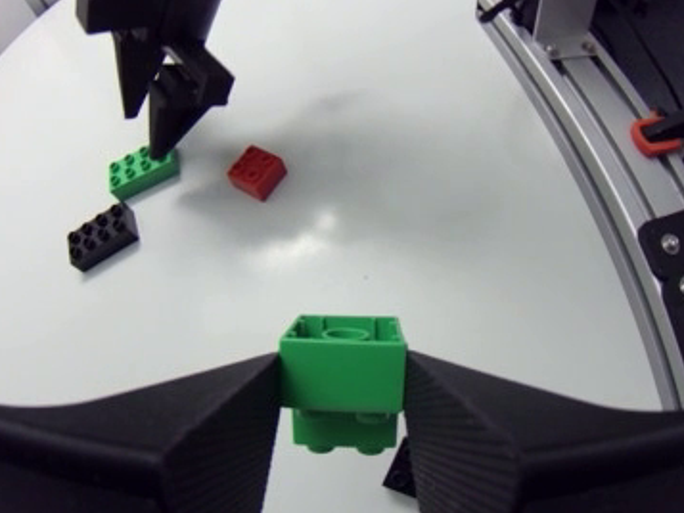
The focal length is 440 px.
Is point 58,192 nearer than 0.25m to the camera or not? Answer yes or no.
No.
Is point 592,364 nearer than 0.53m to the camera or not? Answer yes or no.
Yes.
Is point 351,224 nearer than 0.41m to the camera or not? Answer yes or no.
Yes.
Is point 468,249 nearer than 0.5m to the camera or not? Answer yes or no.
Yes.
Is point 267,131 nearer than 0.17m to the camera or not? Answer yes or no.
No.
Is point 414,75 nearer than 0.2m to the camera or not? Answer yes or no.
No.
From the camera, how far is point 115,265 (m)? Digits only.
0.324
distance from point 58,192 to point 468,249 (m)? Digits only.
0.389
